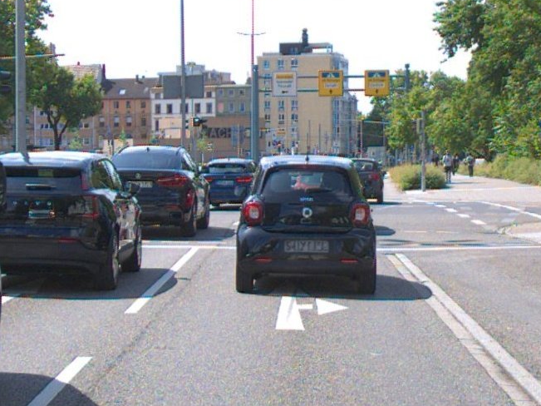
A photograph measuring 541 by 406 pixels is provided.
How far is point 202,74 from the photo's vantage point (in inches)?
2251

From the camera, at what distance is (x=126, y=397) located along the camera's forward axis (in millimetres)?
8381

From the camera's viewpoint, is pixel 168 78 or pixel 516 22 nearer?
pixel 168 78

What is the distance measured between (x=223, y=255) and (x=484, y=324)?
869 centimetres

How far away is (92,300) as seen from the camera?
1398 centimetres

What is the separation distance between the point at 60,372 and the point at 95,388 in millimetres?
754

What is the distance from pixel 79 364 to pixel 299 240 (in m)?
5.81

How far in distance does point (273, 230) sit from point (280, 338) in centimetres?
397

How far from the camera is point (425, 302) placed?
46.6 ft

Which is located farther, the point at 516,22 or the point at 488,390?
the point at 516,22

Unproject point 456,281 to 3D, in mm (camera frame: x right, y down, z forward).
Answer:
(2243, 897, 16126)

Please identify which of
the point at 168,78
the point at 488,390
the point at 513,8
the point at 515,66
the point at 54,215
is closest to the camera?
the point at 488,390

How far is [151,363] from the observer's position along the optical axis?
32.3ft

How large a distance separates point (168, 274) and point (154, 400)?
348 inches

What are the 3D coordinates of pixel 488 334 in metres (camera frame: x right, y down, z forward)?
(1.87, 1.07, 11.50)

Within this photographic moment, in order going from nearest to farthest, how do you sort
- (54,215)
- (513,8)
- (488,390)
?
(488,390) → (54,215) → (513,8)

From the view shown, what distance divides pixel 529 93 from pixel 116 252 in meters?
54.3

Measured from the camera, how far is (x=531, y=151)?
72390 millimetres

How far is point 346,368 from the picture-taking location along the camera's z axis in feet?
30.9

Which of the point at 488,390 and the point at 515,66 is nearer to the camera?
the point at 488,390

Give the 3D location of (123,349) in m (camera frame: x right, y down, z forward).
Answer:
(-1.14, 1.08, 10.57)

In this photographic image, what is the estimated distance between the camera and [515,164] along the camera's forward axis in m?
74.0

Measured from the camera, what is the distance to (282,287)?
15522 mm
